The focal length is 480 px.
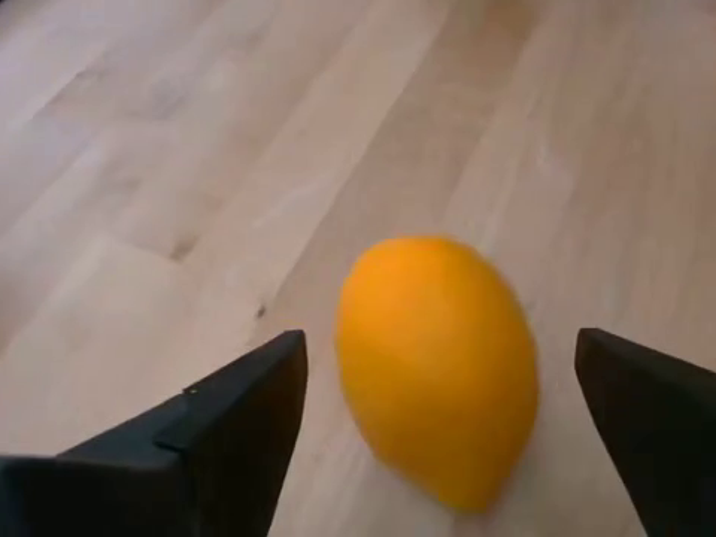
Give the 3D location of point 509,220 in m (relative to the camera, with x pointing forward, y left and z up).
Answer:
(0.194, -0.062, 0.020)

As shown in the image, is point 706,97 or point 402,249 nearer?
point 402,249

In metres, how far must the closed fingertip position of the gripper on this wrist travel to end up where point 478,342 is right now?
0.016

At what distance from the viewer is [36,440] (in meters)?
0.183

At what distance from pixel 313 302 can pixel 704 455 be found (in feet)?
0.471

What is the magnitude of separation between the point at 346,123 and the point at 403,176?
4.5 cm

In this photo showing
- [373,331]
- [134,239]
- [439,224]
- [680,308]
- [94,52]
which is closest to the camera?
[373,331]

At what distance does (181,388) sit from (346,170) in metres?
0.114

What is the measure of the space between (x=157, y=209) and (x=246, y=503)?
0.180 metres

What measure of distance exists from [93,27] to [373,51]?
185 mm

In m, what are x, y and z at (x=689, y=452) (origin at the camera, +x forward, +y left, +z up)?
(0.067, -0.049, -0.027)

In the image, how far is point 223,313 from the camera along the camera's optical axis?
195mm

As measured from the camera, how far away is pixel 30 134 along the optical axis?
0.272 m

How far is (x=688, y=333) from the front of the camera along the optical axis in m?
0.159

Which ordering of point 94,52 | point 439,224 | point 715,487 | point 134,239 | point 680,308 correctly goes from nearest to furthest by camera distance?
1. point 715,487
2. point 680,308
3. point 439,224
4. point 134,239
5. point 94,52

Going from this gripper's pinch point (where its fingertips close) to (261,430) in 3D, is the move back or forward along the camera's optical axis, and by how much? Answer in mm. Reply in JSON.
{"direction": "back", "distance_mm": 25}

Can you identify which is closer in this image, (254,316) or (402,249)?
(402,249)

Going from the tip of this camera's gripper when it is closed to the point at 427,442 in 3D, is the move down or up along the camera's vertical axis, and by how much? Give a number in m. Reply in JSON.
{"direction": "down", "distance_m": 0.022}

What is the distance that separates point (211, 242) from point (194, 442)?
160mm

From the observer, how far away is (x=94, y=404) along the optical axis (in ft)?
0.610

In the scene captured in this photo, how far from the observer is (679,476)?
0.069 metres

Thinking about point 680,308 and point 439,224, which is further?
point 439,224

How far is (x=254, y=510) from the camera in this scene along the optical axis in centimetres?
8.1

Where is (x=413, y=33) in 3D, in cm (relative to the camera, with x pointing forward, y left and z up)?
(26.2, -3.1, 12.8)

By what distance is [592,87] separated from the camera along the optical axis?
0.726ft

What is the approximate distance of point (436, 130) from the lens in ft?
0.735

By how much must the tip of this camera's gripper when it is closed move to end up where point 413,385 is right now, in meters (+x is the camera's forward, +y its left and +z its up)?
(0.007, 0.005, -0.008)
